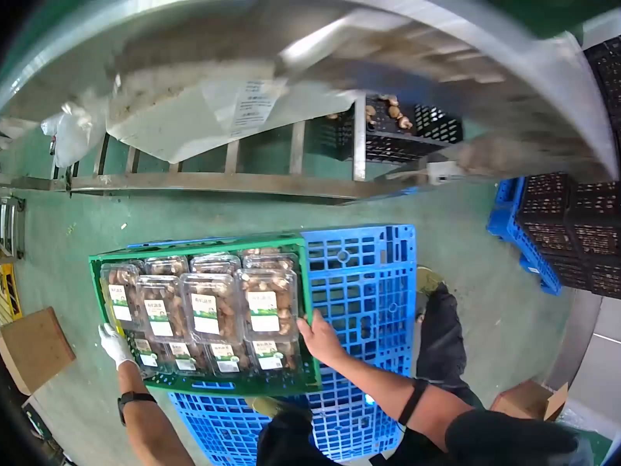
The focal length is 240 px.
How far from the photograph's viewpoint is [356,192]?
20.59 inches

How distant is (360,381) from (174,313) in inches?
16.99

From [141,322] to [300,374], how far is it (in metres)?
0.44

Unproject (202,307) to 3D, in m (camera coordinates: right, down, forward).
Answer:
(-0.230, 0.157, 0.453)

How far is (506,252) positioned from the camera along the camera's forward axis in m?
0.99

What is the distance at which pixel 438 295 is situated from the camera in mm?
786

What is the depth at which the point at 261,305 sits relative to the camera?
0.47m

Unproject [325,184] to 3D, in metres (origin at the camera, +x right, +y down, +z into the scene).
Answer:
(0.031, -0.104, 0.508)

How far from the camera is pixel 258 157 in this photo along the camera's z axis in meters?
0.81

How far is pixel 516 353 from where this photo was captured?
4.002 ft

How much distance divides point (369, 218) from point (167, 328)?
2.469 feet

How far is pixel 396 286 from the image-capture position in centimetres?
75.4

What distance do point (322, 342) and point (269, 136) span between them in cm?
68.2

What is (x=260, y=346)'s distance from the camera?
1.798 feet

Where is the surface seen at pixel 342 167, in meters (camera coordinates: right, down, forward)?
(0.116, -0.240, 0.846)

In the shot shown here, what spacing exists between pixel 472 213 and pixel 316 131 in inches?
31.35

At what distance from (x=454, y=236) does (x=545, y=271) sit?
2.646 feet

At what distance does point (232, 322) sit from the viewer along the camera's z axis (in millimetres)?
495
